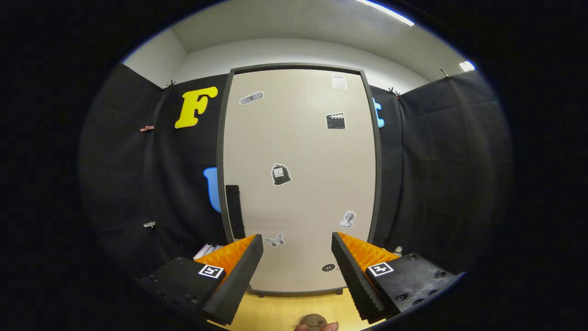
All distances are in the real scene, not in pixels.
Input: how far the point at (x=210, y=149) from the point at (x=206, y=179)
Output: Approximately 7.7 inches.
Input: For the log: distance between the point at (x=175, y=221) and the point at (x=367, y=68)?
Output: Approximately 74.1 inches.
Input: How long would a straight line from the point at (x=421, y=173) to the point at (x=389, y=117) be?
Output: Approximately 16.0 inches.
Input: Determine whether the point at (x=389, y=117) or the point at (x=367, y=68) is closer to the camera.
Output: The point at (x=389, y=117).
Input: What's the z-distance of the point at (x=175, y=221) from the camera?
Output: Approximately 27.2 inches.
